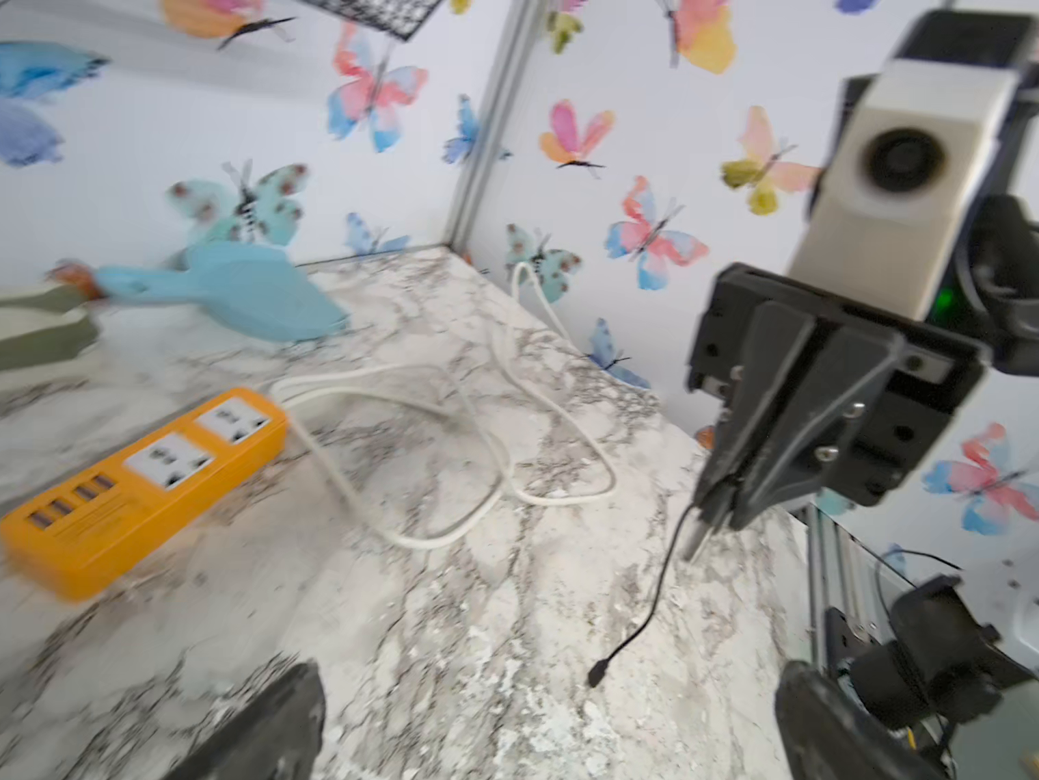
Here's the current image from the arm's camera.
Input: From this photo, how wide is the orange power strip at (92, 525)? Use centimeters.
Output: 5.9 centimetres
